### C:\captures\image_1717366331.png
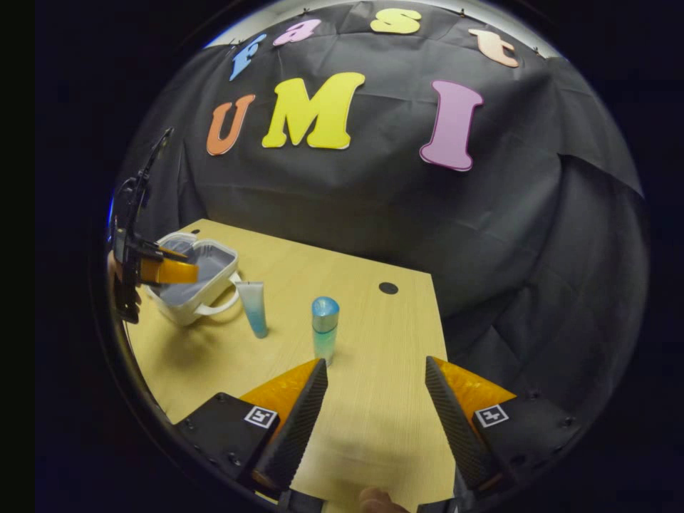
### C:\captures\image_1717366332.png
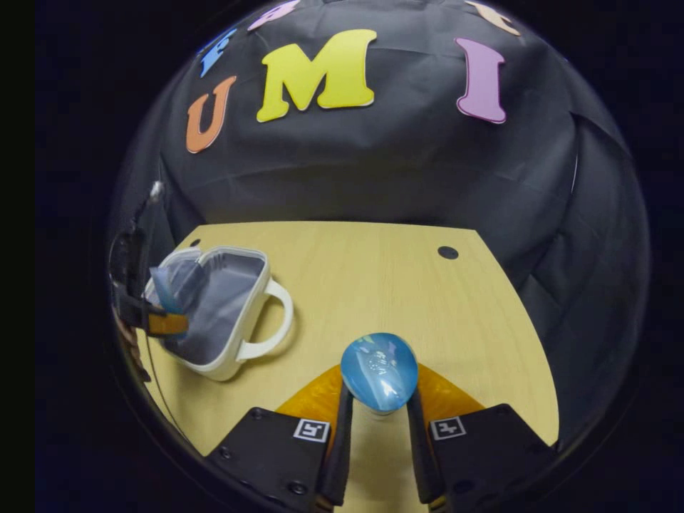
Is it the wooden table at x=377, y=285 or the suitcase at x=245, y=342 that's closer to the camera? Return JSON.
{"result": "suitcase"}
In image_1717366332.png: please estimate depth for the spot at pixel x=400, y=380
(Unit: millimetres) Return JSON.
{"result_mm": 88}
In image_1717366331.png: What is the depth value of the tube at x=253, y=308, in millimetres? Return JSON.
{"result_mm": 355}
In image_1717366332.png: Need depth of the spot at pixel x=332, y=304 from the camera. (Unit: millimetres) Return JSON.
{"result_mm": 408}
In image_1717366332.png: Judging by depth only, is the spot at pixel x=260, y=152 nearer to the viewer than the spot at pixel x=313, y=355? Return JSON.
{"result": false}
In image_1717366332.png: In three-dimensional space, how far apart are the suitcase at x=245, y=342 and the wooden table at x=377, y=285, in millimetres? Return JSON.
{"result_mm": 271}
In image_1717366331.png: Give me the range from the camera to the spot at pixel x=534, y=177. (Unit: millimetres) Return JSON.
{"result_mm": 521}
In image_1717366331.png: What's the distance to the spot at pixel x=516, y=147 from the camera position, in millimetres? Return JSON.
{"result_mm": 502}
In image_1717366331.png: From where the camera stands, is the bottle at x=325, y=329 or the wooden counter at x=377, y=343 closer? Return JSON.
{"result": "bottle"}
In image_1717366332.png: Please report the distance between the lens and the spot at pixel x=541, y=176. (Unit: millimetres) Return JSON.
{"result_mm": 504}
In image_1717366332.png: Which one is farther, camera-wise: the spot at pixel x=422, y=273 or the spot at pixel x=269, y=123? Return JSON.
{"result": "spot at pixel x=269, y=123"}
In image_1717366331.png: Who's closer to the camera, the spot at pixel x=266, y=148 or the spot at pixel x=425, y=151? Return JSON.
{"result": "spot at pixel x=425, y=151"}
